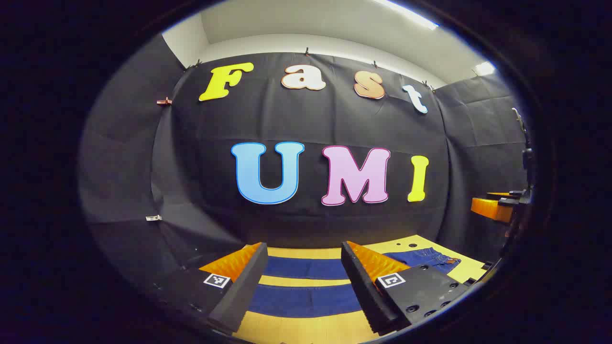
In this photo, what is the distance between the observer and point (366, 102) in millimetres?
703

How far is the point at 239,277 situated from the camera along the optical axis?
2.80 inches

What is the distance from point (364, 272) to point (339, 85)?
894mm

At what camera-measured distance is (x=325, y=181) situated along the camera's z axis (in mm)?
684

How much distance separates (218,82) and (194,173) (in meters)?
0.59

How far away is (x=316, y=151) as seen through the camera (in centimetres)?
68.1

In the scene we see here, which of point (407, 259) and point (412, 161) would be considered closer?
point (407, 259)

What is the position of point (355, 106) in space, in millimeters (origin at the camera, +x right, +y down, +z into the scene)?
(258, -406, 699)

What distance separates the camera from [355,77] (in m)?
0.70

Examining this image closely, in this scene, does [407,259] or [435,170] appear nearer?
[407,259]

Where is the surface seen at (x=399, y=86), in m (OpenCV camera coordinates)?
(0.607, -0.644, 0.689)

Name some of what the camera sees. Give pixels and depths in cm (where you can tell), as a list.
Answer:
- black cloth wall [306,224]: 71.2 cm
- yellow table [296,329]

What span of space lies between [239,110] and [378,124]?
0.70 metres

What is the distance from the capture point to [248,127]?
0.62 m

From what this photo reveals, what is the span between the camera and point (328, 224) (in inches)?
28.09

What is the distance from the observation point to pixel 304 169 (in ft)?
2.22

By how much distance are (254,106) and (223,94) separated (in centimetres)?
22.3

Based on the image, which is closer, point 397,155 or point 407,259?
point 407,259
